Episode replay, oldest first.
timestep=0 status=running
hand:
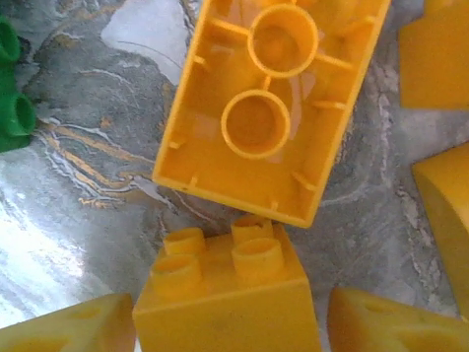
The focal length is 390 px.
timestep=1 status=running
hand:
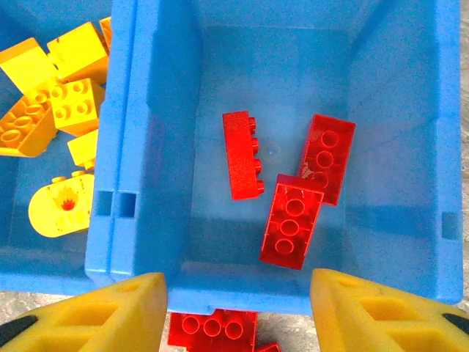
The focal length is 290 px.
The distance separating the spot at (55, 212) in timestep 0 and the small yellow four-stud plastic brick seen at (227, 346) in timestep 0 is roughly 55 mm.
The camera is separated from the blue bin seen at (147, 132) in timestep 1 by 133 mm.
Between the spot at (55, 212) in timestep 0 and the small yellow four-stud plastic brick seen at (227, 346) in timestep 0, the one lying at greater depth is the spot at (55, 212) in timestep 0.
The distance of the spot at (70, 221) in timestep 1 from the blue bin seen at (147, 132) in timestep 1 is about 121 mm.
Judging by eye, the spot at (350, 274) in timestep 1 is 205 mm from the camera.
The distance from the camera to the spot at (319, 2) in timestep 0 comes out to 83 mm.
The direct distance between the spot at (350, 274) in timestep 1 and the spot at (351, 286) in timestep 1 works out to 143 mm.
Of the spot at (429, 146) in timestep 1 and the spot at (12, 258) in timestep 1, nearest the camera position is the spot at (429, 146) in timestep 1.
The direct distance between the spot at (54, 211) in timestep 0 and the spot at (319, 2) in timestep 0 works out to 80 mm.
